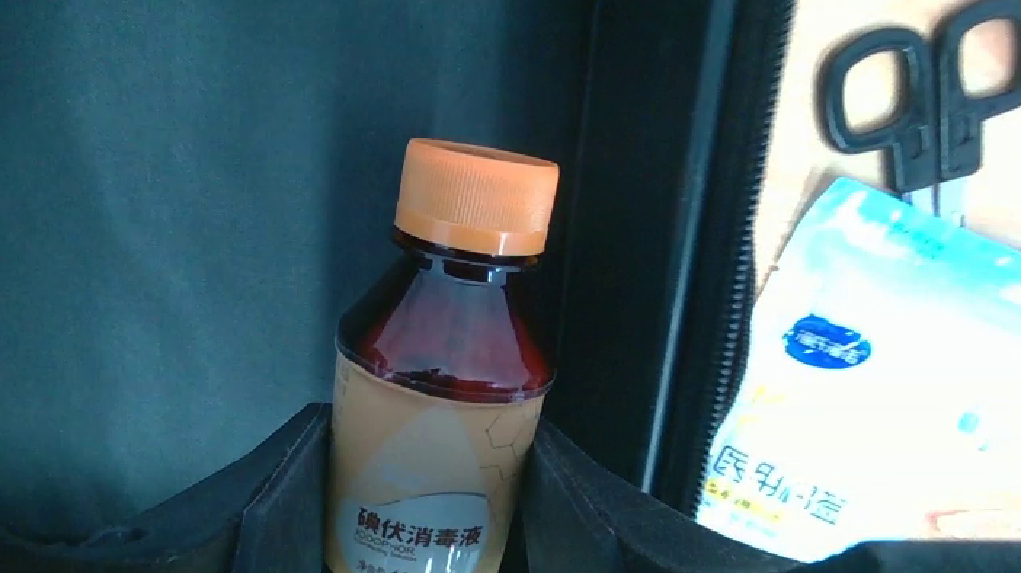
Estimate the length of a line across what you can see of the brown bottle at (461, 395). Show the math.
Physical span: about 3.8 cm
Edges: (337, 386), (541, 401)
Span in the image = sqrt((541 - 337)^2 + (401 - 386)^2) = 205 px
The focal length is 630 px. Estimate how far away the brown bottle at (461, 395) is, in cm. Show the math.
Distance from the camera = focal length * physical span / span in the image = 630 * 3.8 / 205 = 11.7 cm
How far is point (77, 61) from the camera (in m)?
0.171
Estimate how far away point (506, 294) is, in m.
0.111
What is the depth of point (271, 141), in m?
0.180
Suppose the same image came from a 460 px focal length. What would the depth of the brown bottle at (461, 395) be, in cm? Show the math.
Distance from the camera = focal length * physical span / span in the image = 460 * 3.8 / 205 = 8.5 cm
